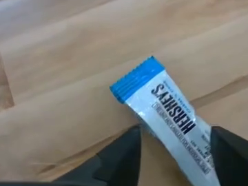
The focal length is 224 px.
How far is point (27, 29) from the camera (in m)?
0.14
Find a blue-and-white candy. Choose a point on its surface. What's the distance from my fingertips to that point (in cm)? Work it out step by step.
Where the fingertips would meet: pixel (177, 135), depth ≈ 11.0 cm
Blue-and-white candy: pixel (172, 119), depth ≈ 12.1 cm
Ahead = object depth - fingertip depth = 12.1 - 11.0 = 1.1 cm
Right of the fingertips ≈ -0.1 cm
Down from the fingertips ≈ -0.7 cm
Distance = √(ahead² + right² + down²) = √(1.1² + (-0.1)² + (-0.7)²) = 1.3 cm
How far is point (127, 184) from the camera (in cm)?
7.9
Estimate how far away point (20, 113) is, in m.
0.13
